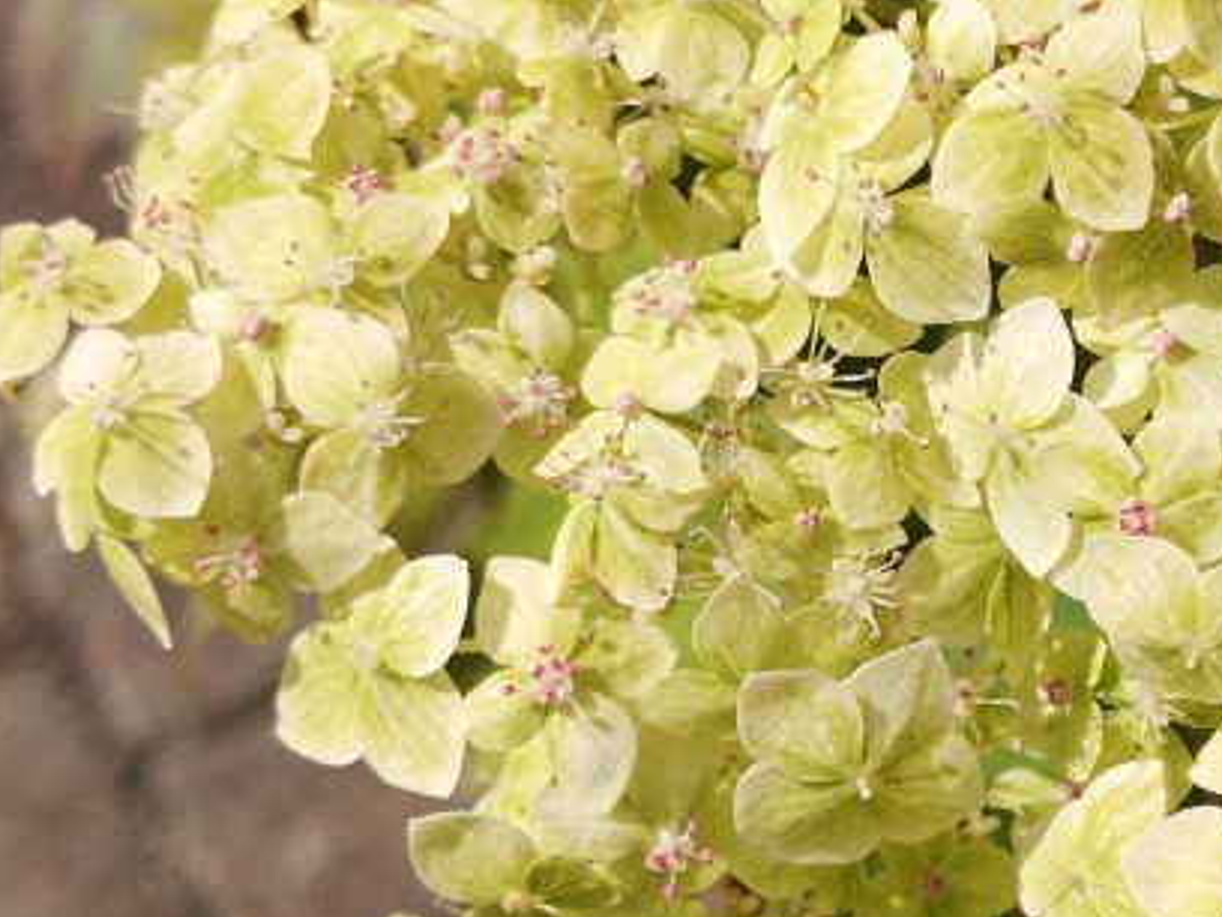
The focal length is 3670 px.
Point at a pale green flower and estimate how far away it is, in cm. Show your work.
Position in the image: (384, 681)
Opposite edges: (348, 762), (432, 558)
Size in pixels = sqrt((432 - 348)^2 + (762 - 558)^2) = 221 px
Physical size: about 1.7 cm
Distance from the camera = focal length * physical size / size in pixels = 3670 * 1.7 / 221 = 28.2 cm
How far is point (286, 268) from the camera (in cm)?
27.9
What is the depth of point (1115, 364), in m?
0.27
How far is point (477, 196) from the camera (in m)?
0.28
